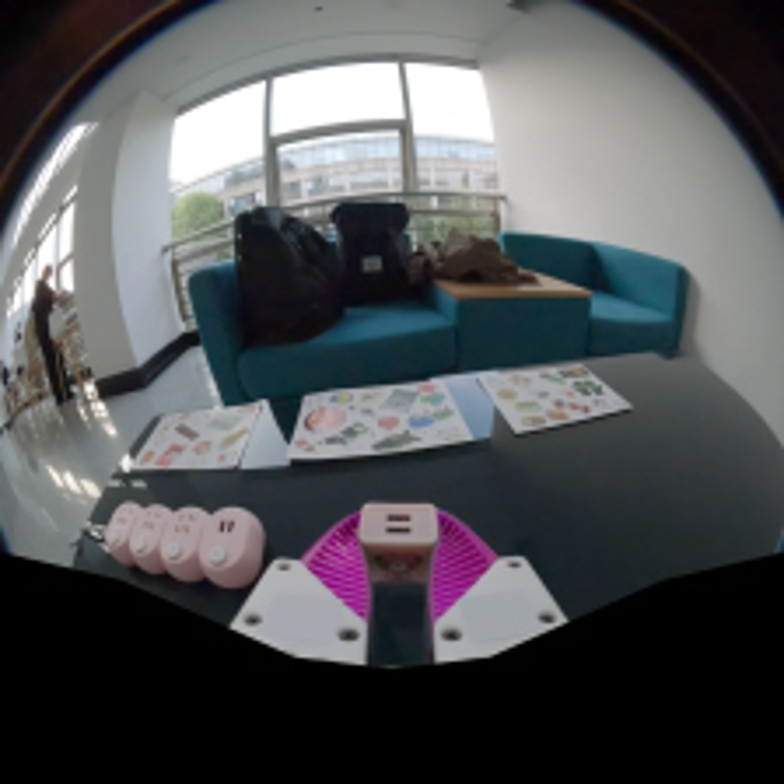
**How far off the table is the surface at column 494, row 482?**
0.0 in

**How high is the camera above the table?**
8.6 in

